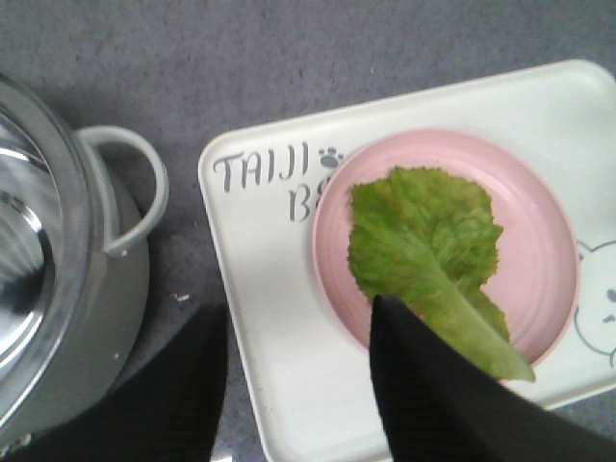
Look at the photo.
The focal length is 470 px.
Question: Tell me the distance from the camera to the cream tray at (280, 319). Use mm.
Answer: 354

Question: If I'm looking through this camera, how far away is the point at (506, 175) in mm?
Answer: 387

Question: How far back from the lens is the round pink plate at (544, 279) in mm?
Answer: 366

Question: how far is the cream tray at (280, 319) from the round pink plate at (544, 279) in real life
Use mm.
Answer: 204

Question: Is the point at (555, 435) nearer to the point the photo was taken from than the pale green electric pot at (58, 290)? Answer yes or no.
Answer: yes

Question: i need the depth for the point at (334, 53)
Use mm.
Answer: 436

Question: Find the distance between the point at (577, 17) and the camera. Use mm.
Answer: 470

